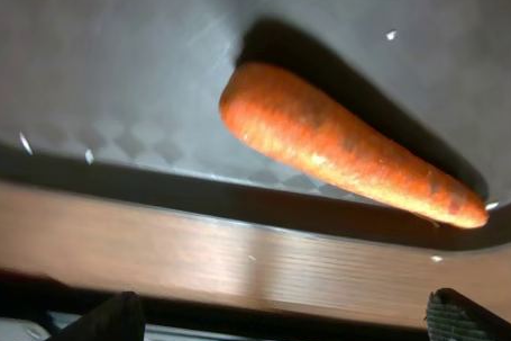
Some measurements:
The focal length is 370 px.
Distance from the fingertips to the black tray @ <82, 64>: 117 mm.
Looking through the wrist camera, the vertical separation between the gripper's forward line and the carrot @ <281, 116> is 38 mm up.
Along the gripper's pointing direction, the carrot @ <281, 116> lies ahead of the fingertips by 46 mm.
